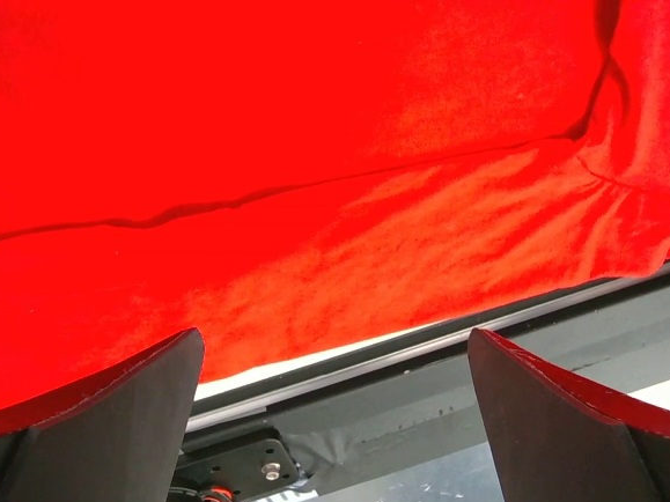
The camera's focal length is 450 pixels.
Q: Do I correct left or right to get aligned with the red cloth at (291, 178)?
[a] left
[b] right
A: a
Q: Suppose you drive the end effector forward by 20 cm. Would you still come up short of the red cloth?
[a] Yes
[b] No
A: b
